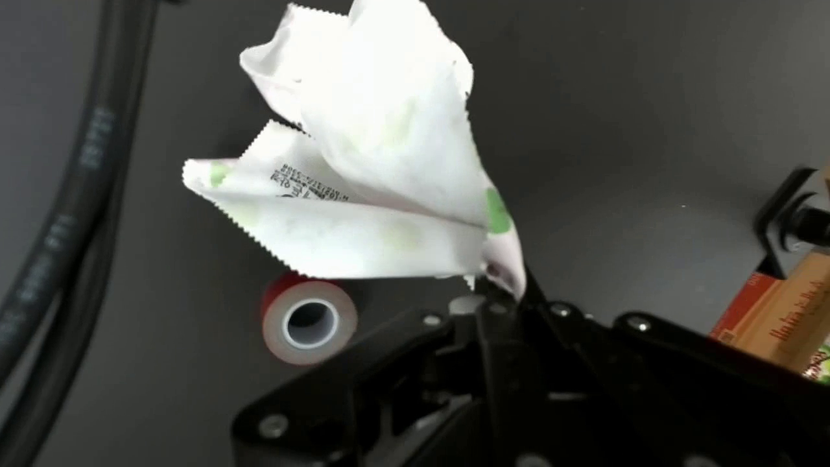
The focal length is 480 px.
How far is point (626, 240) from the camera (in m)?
0.377
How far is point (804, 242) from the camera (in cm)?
43.5
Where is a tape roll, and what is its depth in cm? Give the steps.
Position in the image: (309, 312)
Edges: (262, 311), (353, 332)
Size in the image = sqrt((353 - 262)^2 + (332 - 311)^2) = 93 px
Physical size: about 5.4 cm
Depth = focal length * physical size / size in the image = 480 * 5.4 / 93 = 27.9 cm
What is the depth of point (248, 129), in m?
0.252
